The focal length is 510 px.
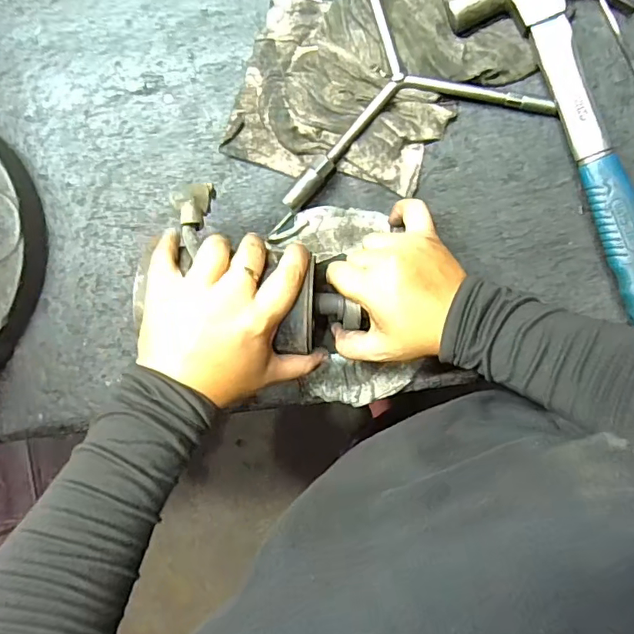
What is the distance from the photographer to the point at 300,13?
1.337 feet

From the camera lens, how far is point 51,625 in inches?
10.44

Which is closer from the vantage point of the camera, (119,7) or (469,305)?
(469,305)

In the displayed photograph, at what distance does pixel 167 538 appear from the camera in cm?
132.8

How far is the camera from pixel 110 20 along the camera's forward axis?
1.471ft

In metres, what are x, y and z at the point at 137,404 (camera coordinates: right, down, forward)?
(-0.110, 0.053, 0.327)

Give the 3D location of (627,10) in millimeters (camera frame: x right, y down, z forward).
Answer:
(236, -233, 365)

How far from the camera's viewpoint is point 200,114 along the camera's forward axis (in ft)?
1.44

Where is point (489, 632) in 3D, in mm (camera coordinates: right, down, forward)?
(53, 96, 160)

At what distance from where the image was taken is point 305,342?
37.3cm

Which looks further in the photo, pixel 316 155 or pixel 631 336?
pixel 316 155

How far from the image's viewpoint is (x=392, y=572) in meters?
0.19

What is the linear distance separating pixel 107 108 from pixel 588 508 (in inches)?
18.30

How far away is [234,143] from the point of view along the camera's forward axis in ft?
1.39

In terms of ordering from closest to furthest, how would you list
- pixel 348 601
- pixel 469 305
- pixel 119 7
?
1. pixel 348 601
2. pixel 469 305
3. pixel 119 7

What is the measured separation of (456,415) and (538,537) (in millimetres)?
161

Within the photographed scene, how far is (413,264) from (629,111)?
21.5cm

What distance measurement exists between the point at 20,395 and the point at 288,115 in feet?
1.12

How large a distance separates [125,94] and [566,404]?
0.43 metres

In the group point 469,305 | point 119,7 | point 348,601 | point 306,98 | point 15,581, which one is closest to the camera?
point 348,601

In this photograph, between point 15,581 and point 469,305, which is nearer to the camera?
point 15,581

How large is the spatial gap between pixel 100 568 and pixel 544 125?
42.3 cm

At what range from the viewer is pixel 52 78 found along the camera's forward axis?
0.46 m
